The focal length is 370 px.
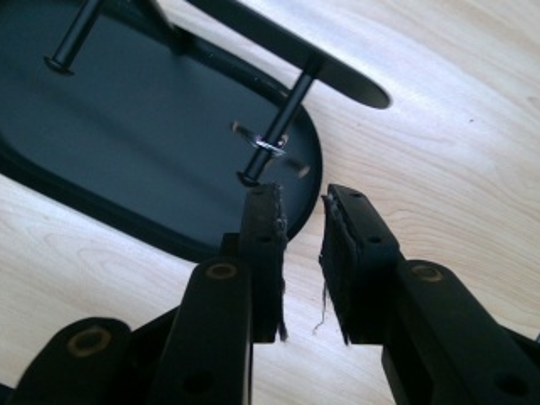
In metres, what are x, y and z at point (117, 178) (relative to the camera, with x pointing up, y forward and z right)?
(0.020, 0.298, -0.124)

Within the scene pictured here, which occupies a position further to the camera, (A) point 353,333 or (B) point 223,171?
(B) point 223,171

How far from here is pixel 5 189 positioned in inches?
11.74

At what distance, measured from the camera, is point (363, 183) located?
0.31 metres

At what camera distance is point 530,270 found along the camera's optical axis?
323 mm

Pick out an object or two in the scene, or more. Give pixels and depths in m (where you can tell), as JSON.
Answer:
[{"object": "small metal ring", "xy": [269, 145]}, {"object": "peg", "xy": [292, 102], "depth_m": 0.108}]

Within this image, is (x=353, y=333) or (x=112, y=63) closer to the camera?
(x=353, y=333)

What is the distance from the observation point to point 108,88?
288 millimetres

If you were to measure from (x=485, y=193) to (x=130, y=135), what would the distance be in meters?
0.30

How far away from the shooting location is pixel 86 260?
308 millimetres

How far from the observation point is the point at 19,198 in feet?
0.98

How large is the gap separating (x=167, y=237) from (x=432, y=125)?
0.24 m

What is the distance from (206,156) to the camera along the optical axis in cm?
29.8

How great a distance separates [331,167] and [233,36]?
0.426 ft

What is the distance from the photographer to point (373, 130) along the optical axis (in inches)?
11.86

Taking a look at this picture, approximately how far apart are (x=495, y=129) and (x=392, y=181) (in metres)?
0.10

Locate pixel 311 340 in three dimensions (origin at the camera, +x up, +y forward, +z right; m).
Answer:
(-0.122, 0.324, 0.037)

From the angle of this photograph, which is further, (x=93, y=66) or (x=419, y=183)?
(x=419, y=183)
